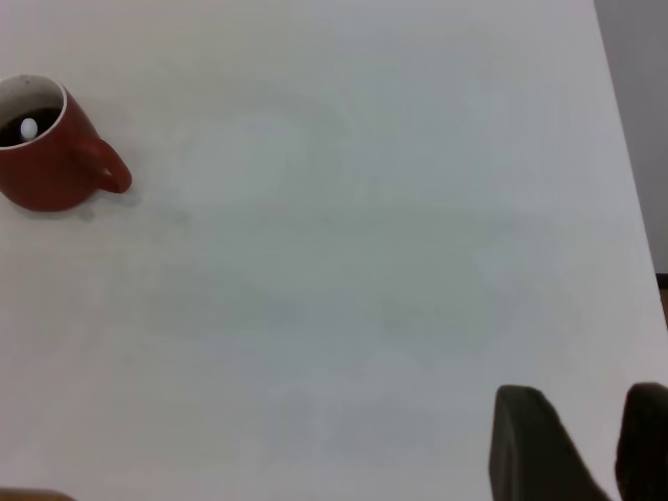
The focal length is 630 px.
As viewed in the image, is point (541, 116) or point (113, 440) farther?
point (541, 116)

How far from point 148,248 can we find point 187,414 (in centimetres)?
14.8

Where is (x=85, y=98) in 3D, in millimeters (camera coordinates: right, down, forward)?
(-232, -151, 612)

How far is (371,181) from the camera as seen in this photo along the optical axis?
1.882 feet

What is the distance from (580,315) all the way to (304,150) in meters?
0.279

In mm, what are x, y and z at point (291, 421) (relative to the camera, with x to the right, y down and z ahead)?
(-27, 122, 468)

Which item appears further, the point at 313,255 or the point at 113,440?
the point at 313,255

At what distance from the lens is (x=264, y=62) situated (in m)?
0.642

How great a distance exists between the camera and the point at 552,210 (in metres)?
0.563

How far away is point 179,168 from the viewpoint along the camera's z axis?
1.888 ft

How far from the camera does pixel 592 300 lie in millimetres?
522

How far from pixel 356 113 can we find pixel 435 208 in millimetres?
128

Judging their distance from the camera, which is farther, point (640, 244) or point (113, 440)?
point (640, 244)

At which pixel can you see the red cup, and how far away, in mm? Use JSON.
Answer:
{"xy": [47, 157], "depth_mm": 507}

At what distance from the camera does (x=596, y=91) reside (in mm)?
633

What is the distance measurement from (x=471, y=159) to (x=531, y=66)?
13.9cm

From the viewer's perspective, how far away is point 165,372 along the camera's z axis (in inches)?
19.08

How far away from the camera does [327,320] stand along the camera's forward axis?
507 millimetres
